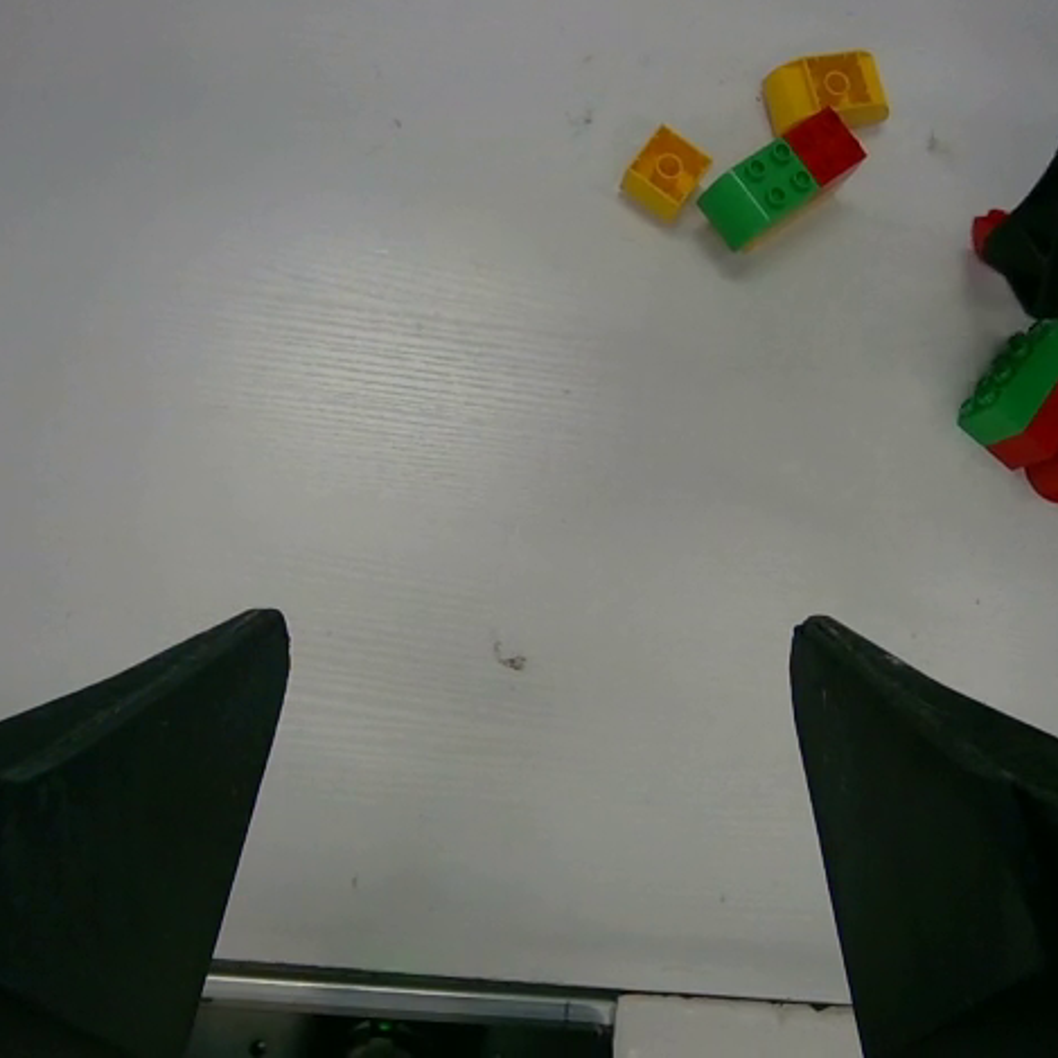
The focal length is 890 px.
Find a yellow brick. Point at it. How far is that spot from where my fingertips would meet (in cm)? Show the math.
Where the fingertips would meet: at (531, 631), depth: about 14.9 cm
Yellow brick: at (840, 82), depth: about 44.7 cm
Ahead = object depth - fingertip depth = 44.7 - 14.9 = 29.8 cm
Right of the fingertips: about 14.7 cm
Down from the fingertips: about -24.6 cm
Straight-line distance = sqrt(ahead^2 + right^2 + down^2) = sqrt(29.8^2 + 14.7^2 + (-24.6)^2) = 41.3 cm
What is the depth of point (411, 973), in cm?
37.9
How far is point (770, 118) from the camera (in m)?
0.457
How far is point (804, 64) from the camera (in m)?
0.440
